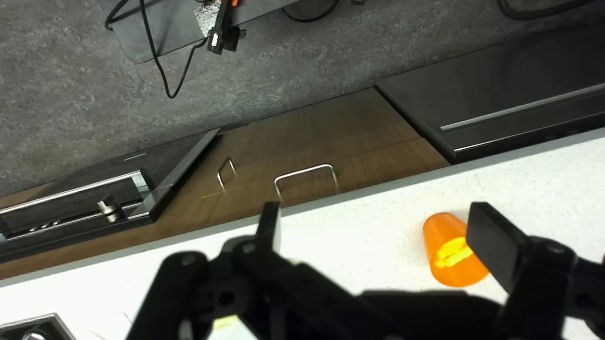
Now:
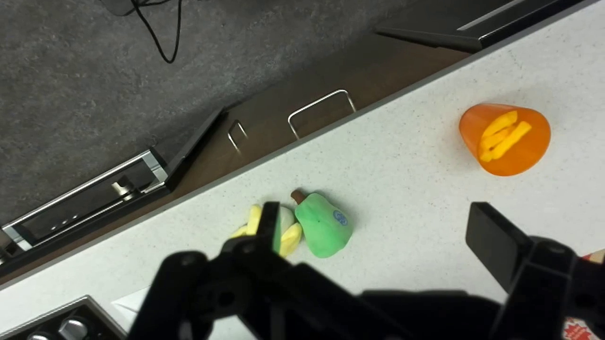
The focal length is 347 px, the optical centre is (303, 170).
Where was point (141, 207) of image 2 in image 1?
[122, 230]
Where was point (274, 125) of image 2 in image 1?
[263, 172]
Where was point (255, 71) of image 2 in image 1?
[256, 98]
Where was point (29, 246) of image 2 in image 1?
[3, 239]
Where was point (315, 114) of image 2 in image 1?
[301, 176]
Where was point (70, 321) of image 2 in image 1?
[33, 334]
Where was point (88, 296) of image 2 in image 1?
[55, 314]
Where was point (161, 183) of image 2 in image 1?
[146, 212]
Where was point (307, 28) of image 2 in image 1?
[313, 68]
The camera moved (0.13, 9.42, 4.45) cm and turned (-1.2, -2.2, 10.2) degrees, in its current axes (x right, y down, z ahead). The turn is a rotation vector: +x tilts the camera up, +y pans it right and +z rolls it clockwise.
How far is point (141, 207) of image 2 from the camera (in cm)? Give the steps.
Match in image 1: (122, 230)
Lens distortion: small
Corrected for the turn = (122, 230) rotated by (1.2, 2.2, -10.2) degrees = (152, 251)
Disparity in y = 251 - 207 = 44 px
Pixels from centre = 251 - 170 = 81 px
Depth = (focal length * move down - pixels from centre * move ahead) / disparity = (347 * 9.42 - 81 * 4.45) / 44 = (3268.74 - 360.45) / 44 = 2908.29 / 44 = 66.1 cm
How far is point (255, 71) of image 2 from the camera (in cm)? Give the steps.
Match in image 1: (256, 98)
Lens distortion: small
Corrected for the turn = (256, 98) rotated by (1.2, 2.2, -10.2) degrees = (257, 99)
Disparity in y = 99 - 71 = 28 px
Pixels from centre = 99 - 170 = -71 px
Depth = (focal length * move down - pixels from centre * move ahead) / disparity = (347 * 9.42 - (-71) * 4.45) / 28 = (3268.74 - (-315.95)) / 28 = 3584.69 / 28 = 128.0 cm
